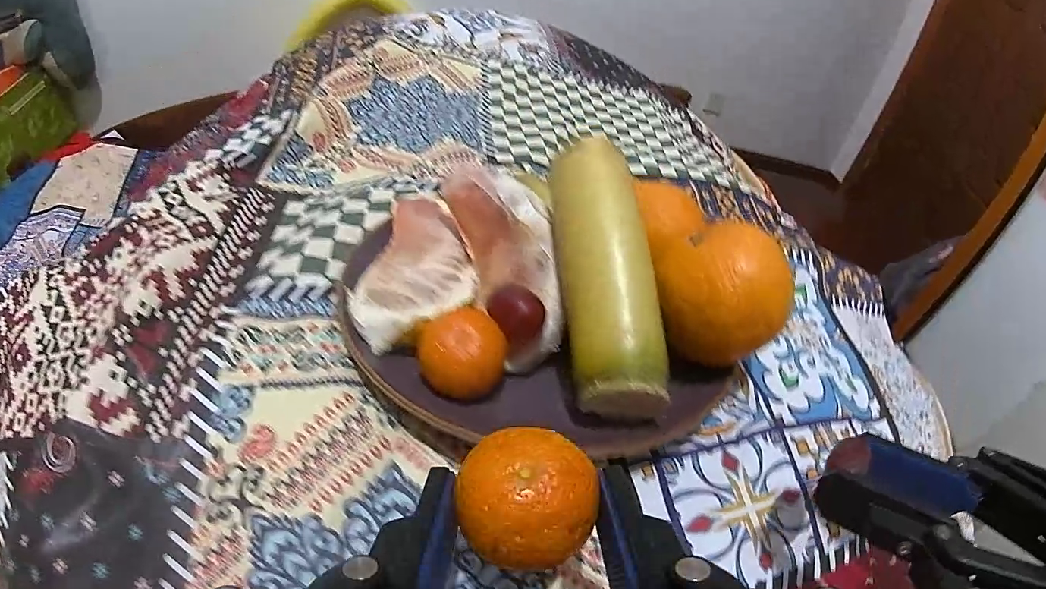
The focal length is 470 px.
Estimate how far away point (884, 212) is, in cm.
151.7
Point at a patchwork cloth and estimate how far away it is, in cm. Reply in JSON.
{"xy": [149, 344], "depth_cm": 15.7}
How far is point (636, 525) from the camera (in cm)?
9.2
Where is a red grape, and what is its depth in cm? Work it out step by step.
Position in the image: (517, 314)
Opposite edges: (501, 286), (534, 339)
Size in pixels = √((534 - 501)² + (339 - 286)²) = 62 px
Physical size ≈ 2.4 cm
Depth = focal length · physical size / size in pixels = 470 · 2.4 / 62 = 18.2 cm
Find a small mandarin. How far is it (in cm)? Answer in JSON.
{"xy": [526, 498], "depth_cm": 10.3}
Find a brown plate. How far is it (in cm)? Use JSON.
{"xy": [529, 409], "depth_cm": 18.2}
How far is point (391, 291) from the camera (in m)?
0.19
